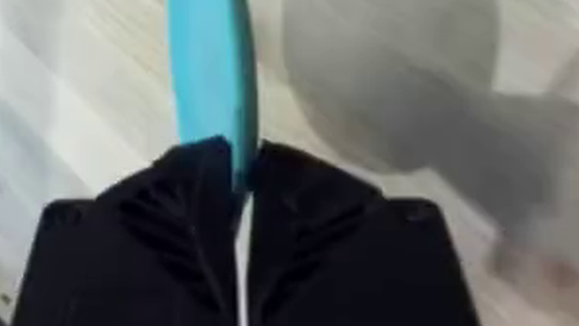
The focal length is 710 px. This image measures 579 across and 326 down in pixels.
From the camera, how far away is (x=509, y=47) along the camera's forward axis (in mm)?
273

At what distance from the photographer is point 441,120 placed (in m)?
0.295

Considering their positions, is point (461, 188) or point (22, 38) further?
point (22, 38)

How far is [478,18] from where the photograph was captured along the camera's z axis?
0.910 feet

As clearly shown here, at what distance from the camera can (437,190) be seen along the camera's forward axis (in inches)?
11.93

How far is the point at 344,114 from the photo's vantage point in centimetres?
31.9

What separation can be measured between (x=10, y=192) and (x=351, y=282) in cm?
38.4

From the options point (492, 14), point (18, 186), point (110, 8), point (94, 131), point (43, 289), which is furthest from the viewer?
point (18, 186)

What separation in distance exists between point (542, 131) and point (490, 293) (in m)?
0.071

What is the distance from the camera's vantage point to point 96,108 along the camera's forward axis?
0.413 metres

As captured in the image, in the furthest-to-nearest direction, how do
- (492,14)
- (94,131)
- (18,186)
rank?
(18,186) → (94,131) → (492,14)

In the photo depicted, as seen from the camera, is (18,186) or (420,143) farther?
(18,186)

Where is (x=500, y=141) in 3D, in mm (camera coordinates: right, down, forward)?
(81, -9, 284)

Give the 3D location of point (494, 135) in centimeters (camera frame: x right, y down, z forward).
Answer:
(7.9, -1.1, 28.4)

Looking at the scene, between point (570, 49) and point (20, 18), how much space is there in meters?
0.327

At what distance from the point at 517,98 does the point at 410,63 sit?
1.77 inches

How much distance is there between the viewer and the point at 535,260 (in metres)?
0.287

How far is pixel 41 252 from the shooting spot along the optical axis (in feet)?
0.516

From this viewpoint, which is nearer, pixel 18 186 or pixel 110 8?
pixel 110 8

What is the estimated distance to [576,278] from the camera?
280 mm

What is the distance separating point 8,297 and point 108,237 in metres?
0.385

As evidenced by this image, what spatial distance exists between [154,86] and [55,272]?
0.240 m

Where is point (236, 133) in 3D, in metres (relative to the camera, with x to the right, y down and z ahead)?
(-0.014, -0.008, 0.187)
